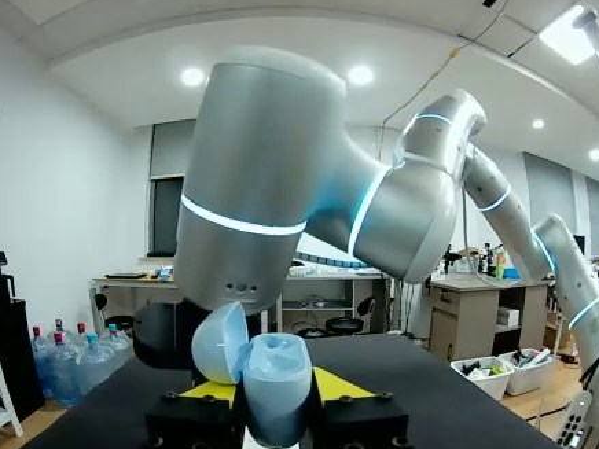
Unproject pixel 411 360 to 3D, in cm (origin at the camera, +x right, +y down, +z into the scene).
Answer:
(24.6, 28.1, 53.6)

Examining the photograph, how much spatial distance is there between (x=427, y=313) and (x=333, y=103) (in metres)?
2.248

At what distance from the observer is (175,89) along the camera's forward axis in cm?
231.5

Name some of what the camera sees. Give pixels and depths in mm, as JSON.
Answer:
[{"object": "open earbud case", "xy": [278, 367], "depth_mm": 98}]

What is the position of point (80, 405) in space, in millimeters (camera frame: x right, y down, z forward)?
(-335, 268, 281)

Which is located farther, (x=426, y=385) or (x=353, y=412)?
(x=426, y=385)

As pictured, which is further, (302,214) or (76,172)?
(76,172)

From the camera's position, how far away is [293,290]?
2.815 metres

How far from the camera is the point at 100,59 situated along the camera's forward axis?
1559 mm

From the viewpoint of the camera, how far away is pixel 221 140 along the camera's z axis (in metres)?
0.161

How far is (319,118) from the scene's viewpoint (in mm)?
162

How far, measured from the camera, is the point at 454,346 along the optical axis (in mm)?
1577

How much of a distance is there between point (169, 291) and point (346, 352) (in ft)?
8.666

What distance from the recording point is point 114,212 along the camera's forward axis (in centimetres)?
267.3

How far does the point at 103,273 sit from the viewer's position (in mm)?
2394

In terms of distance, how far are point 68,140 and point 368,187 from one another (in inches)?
106.01

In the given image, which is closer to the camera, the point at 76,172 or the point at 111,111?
the point at 76,172

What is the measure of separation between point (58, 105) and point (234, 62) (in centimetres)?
262.1
